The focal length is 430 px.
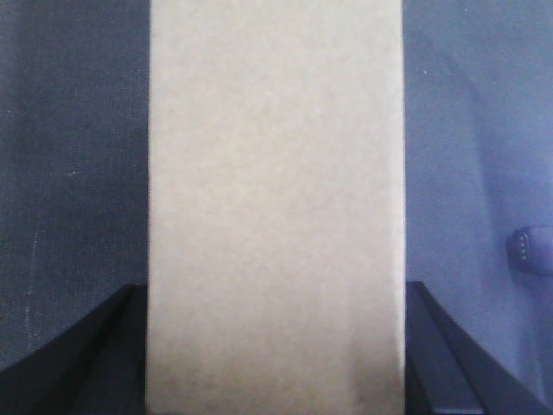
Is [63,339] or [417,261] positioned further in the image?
[417,261]

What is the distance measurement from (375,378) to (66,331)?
0.056 m

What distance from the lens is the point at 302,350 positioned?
7.5 cm

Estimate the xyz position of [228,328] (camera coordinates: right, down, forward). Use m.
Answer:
(-0.007, 0.025, 0.076)

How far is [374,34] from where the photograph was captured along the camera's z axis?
8.0 cm

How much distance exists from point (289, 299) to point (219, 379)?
0.018 meters

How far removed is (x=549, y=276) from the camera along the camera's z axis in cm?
42.6

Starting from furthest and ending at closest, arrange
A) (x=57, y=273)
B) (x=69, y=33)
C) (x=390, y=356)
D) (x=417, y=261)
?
(x=417, y=261), (x=69, y=33), (x=57, y=273), (x=390, y=356)

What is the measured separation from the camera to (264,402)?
74mm

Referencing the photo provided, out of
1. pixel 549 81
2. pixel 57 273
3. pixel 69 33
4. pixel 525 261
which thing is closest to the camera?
pixel 57 273

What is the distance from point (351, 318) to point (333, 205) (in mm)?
20

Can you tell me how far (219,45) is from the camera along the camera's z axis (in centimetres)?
8.1

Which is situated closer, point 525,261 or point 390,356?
point 390,356

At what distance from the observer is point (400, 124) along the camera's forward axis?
3.10 inches

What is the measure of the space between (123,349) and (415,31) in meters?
0.481

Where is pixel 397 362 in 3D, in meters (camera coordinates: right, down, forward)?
(0.022, 0.030, 0.074)

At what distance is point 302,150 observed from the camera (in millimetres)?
78

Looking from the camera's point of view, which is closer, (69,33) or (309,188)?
(309,188)

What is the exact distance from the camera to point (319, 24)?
0.263 feet

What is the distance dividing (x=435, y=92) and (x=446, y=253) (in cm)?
17.3

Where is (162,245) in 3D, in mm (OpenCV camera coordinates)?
(-19, 11, 79)

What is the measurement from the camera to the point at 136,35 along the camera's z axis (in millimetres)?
331

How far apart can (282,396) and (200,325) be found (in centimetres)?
1.9
